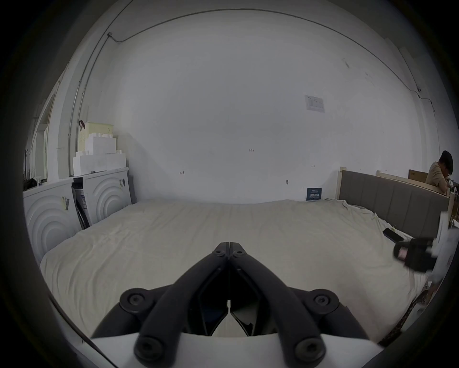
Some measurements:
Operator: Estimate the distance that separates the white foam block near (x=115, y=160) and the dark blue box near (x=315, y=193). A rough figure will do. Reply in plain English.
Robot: The dark blue box near (x=315, y=193) lies at a distance from the white foam block near (x=115, y=160) of about 199 centimeters.
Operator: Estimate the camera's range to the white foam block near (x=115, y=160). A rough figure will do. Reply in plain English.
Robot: The camera's distance to the white foam block near (x=115, y=160) comes out to 99 centimeters.
